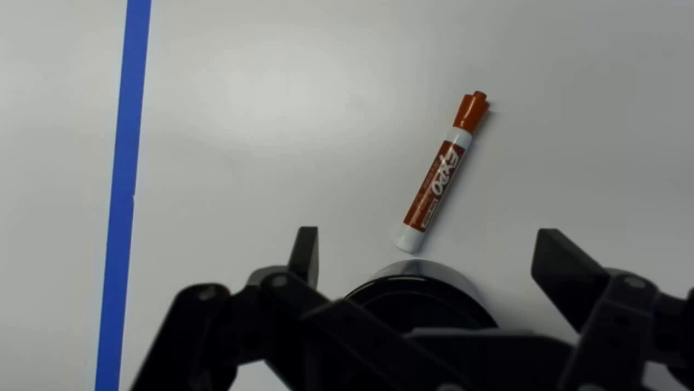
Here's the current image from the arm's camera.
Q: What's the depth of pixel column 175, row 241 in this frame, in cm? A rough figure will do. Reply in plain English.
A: Looks like 34 cm.
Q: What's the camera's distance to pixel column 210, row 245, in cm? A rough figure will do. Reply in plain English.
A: Depth: 34 cm.
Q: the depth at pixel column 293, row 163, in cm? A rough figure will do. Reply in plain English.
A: Maybe 32 cm.
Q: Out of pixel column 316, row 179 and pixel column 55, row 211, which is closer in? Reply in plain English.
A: Pixel column 316, row 179 is closer to the camera.
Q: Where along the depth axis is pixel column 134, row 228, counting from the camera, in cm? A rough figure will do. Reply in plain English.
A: 35 cm or so.
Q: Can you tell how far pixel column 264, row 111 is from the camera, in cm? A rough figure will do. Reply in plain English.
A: Close to 33 cm.
